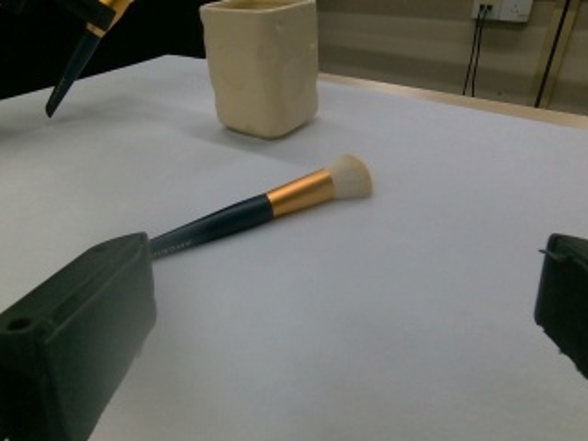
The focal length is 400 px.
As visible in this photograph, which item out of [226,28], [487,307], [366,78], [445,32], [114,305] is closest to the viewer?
[114,305]

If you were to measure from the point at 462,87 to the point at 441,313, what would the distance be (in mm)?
1429

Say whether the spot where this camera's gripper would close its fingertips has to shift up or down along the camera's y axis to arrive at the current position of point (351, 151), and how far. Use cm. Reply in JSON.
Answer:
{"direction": "up", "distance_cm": 6.5}

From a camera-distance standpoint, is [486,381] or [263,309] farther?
[263,309]

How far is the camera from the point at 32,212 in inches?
11.50

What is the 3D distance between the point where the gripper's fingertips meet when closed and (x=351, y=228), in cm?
14.2

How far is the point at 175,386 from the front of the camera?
17.1 centimetres

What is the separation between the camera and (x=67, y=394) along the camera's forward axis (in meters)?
0.061

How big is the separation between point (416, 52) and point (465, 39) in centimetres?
18.0

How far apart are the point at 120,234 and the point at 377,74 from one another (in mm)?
1517

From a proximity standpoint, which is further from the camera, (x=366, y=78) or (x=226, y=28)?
(x=366, y=78)

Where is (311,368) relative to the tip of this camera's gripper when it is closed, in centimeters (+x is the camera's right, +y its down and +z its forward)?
(-0.5, 5.8, 6.1)

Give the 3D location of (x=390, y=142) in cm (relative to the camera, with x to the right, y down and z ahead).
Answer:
(8.5, -6.9, 34.9)

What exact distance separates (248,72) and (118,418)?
0.869ft

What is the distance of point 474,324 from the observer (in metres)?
0.185

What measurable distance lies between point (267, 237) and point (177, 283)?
0.198 ft

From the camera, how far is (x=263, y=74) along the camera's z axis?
32.6 centimetres

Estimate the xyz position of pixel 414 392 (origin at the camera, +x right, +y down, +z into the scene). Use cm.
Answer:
(4.9, 7.0, 16.1)

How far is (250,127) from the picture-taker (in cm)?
36.5

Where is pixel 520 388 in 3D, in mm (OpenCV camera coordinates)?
(92, 68, 158)

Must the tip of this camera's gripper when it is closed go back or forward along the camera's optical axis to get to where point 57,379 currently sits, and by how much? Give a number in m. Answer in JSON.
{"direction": "back", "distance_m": 0.053}

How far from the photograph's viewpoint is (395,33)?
145.9cm

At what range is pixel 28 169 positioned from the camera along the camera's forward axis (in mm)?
350

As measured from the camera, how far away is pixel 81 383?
0.065 m

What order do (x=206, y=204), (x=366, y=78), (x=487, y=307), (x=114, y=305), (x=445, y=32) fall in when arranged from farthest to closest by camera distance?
1. (x=366, y=78)
2. (x=445, y=32)
3. (x=206, y=204)
4. (x=487, y=307)
5. (x=114, y=305)

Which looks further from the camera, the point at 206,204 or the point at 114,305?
the point at 206,204

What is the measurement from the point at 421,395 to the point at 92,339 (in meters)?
0.135
